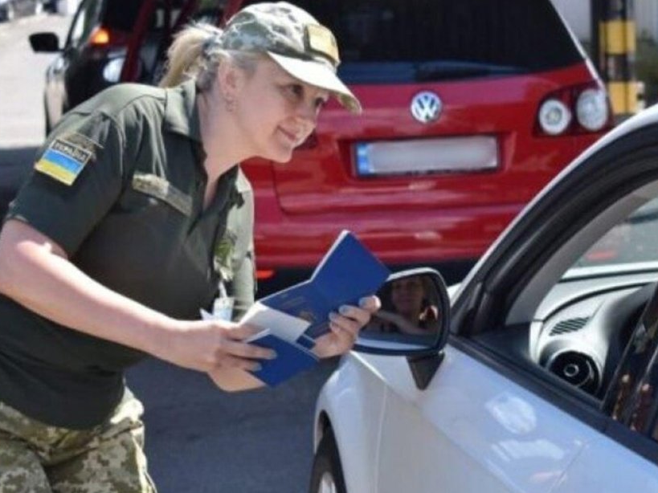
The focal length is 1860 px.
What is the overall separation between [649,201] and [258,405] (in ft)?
14.0

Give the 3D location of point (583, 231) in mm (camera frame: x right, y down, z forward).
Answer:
(484, -28, 3516)

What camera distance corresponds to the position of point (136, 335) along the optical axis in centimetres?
317

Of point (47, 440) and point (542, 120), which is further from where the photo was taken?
point (542, 120)

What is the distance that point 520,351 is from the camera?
361 centimetres

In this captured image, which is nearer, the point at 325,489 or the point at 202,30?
the point at 202,30

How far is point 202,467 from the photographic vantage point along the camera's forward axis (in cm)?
666

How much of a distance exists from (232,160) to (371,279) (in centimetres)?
44

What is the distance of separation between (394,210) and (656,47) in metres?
21.0

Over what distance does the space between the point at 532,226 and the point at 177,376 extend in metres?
4.68

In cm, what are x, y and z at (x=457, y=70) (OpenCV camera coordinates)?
(53, -73, 764)

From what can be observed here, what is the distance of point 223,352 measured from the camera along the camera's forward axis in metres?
3.13

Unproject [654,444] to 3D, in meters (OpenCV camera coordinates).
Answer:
(0.48, 0.29, 2.74)

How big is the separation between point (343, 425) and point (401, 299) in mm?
609

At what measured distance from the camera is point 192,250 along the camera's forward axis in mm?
3485

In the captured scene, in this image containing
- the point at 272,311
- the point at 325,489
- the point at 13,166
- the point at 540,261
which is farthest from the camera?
the point at 13,166

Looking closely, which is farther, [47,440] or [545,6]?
[545,6]

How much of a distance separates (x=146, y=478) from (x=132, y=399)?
161 millimetres

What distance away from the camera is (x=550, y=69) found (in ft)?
25.3

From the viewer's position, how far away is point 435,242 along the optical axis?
7.53m

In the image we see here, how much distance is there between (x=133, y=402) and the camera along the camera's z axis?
12.3 feet

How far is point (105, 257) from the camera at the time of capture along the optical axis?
3384 mm

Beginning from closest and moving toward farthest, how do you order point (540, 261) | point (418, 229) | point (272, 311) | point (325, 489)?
point (272, 311) → point (540, 261) → point (325, 489) → point (418, 229)
